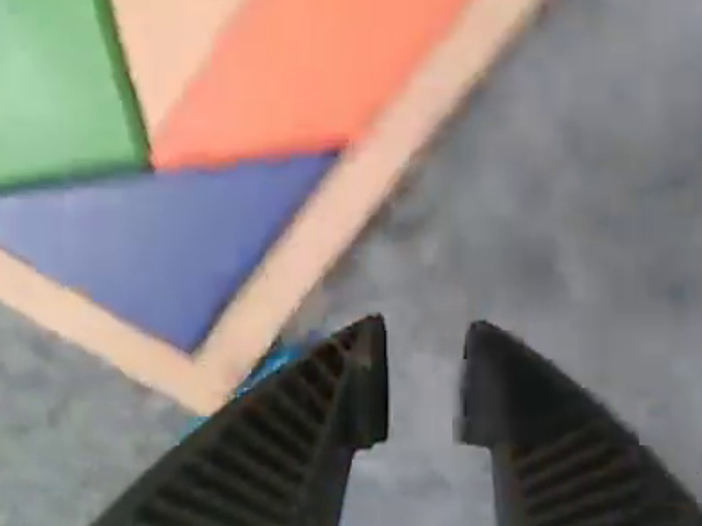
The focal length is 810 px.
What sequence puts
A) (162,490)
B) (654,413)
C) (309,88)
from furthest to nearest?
1. (654,413)
2. (309,88)
3. (162,490)

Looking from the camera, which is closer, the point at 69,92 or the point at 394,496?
the point at 69,92

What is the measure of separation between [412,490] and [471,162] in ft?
0.228

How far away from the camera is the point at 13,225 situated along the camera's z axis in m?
0.142

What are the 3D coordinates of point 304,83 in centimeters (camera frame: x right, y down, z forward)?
(-0.7, -2.8, 12.8)

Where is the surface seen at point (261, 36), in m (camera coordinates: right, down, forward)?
(-0.014, -0.035, 0.126)

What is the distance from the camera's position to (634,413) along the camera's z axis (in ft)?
0.517

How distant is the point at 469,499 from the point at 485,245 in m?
0.055

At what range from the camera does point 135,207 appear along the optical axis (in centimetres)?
13.8

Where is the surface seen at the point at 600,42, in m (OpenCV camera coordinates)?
(0.042, -0.037, 0.132)

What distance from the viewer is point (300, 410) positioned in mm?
105

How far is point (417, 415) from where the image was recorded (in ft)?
0.531

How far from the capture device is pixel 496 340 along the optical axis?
0.390ft

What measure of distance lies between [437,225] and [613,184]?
32mm

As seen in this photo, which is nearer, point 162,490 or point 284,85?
point 162,490

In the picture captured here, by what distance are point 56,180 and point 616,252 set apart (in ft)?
0.318

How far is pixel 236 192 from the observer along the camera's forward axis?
136mm

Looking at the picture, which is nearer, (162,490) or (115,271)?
(162,490)

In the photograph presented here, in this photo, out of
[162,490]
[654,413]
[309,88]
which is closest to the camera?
[162,490]

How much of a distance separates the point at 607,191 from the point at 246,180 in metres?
0.063

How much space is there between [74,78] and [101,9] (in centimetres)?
1.1

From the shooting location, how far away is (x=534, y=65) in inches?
5.29

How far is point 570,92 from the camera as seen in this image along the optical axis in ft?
0.445
